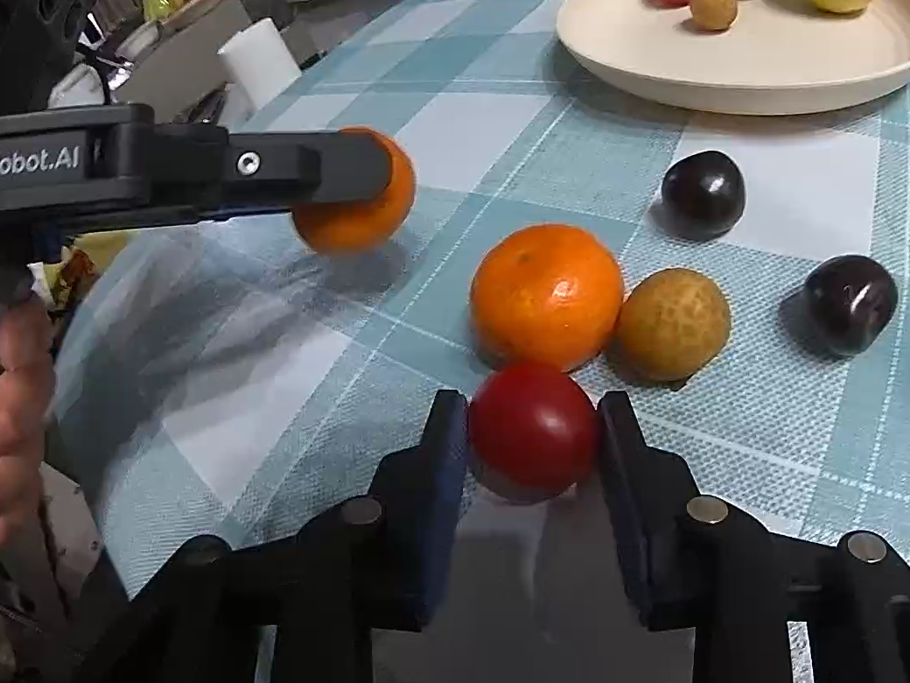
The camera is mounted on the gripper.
Input: To get the brown fruit at (672, 324) centred in the shot as soon as possible, should the camera turn left or right?
[A] left [B] right
Output: [B]
Input: Suppose the robot spins its wrist half a turn around the camera's viewing axis. Would the brown fruit at (672, 324) then appear left or right of the red tomato at (531, 418)?
[A] left [B] right
Output: [A]
